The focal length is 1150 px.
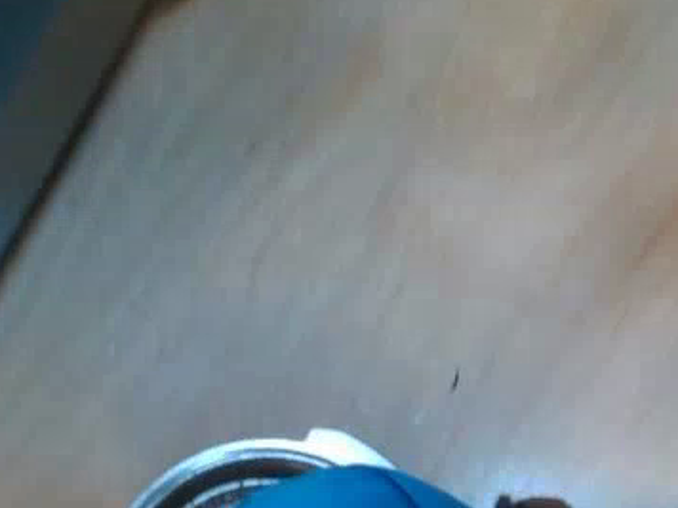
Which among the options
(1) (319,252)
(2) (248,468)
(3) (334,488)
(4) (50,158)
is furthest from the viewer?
(1) (319,252)

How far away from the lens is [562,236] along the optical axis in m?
0.277

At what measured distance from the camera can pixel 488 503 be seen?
0.259 meters

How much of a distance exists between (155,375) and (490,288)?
0.268 ft

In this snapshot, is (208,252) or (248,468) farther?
(208,252)

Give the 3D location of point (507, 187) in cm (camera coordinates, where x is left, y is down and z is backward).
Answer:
(-4.1, -1.6, -28.0)

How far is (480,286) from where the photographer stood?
0.897 ft

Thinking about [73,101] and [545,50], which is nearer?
[73,101]

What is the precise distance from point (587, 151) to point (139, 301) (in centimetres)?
11.4

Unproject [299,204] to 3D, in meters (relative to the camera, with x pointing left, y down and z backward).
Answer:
(0.009, -0.012, -0.280)

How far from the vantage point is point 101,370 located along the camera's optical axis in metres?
0.270

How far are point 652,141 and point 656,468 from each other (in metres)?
0.079

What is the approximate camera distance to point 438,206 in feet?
0.917

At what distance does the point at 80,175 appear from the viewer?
0.931 feet

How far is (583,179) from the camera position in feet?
0.920

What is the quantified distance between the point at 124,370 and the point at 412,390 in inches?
2.66

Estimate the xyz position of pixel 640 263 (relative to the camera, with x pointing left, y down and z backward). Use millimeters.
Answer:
(-71, 2, -274)

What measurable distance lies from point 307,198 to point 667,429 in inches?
3.94

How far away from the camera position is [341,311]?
0.273 metres

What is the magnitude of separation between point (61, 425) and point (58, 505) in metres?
0.018

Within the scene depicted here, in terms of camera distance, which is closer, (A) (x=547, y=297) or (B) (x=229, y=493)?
(B) (x=229, y=493)

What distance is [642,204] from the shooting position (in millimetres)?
278

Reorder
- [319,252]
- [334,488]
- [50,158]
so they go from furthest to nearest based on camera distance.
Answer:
[319,252] > [50,158] > [334,488]
